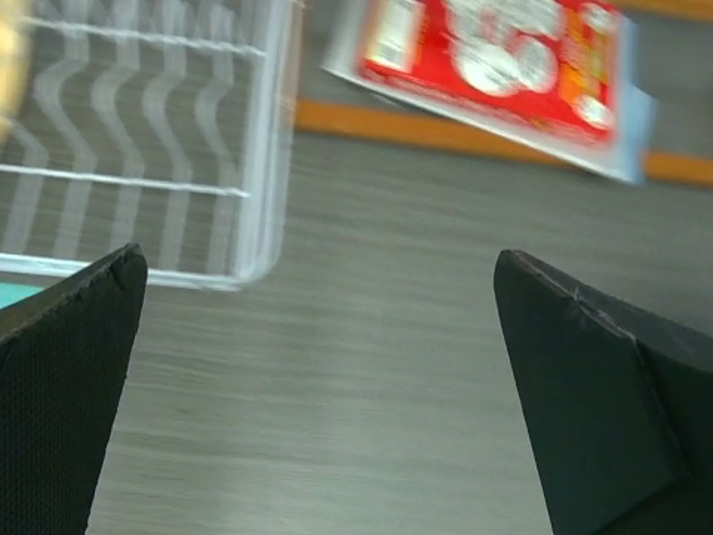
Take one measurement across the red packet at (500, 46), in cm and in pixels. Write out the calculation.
Actual size ~ 19.8 cm
Edges: (371, 14), (618, 76)
Size in pixels = sqrt((618 - 371)**2 + (76 - 14)**2) = 255 px
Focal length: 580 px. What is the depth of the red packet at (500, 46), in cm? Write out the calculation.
Depth = focal length * actual size / size in pixels = 580 * 19.8 / 255 = 45.0 cm
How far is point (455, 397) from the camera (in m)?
0.376
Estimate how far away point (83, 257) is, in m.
0.364
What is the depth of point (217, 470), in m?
0.336
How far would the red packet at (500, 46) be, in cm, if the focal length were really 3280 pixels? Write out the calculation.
Depth = focal length * actual size / size in pixels = 3280 * 19.8 / 255 = 254.7 cm
